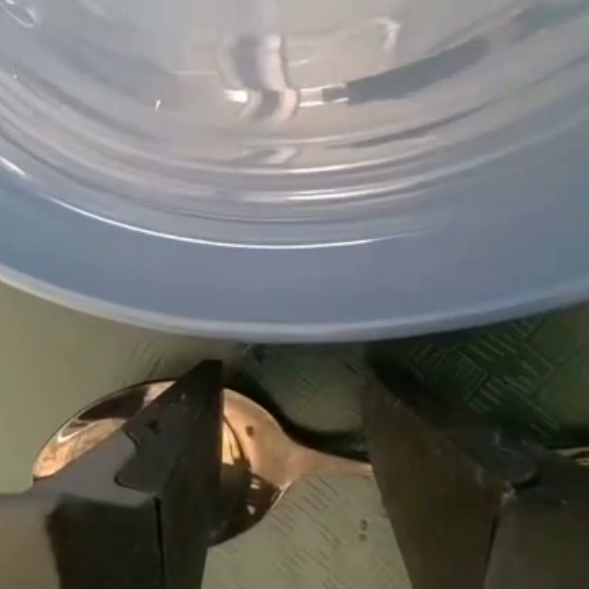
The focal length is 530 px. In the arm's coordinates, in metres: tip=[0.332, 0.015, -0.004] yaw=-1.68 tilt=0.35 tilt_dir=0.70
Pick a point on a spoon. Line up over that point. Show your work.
Spoon: pixel (265, 460)
Spot straight below the gripper: (302, 380)
Error right in the image ≈ -0.008 m
Error up in the image ≈ -0.018 m
Image right, in the arm's axes = (cos(yaw), sin(yaw)) = (cos(-1.68), sin(-1.68)) = (-0.109, -0.994)
Image up, in the arm's axes = (-sin(yaw), cos(yaw)) = (0.994, -0.109)
Move = error right × image right + error up × image up = -0.008 × (-0.109, -0.994) + (-0.018) × (0.994, -0.109) = (-0.017, 0.010) m
Target = tip + move = (0.332, 0.015) + (-0.017, 0.010) = (0.315, 0.025) m
Distance to move = √((-0.017)² + 0.010²) = 0.01972 m
Lined up to begin with (within 0.02 m)? 0.01972 < 0.02, so yes
